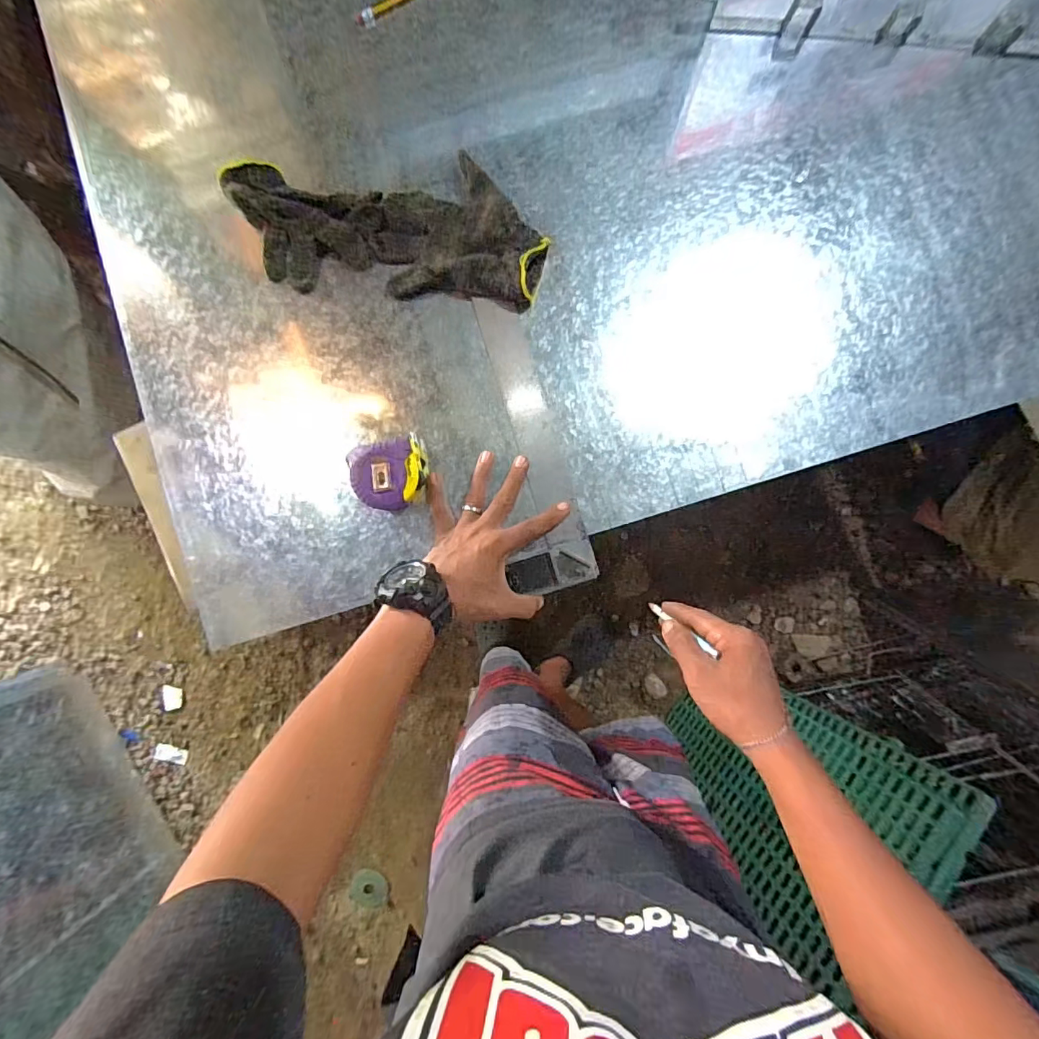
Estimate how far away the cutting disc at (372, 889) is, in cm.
128.6
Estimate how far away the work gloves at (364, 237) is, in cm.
52.5
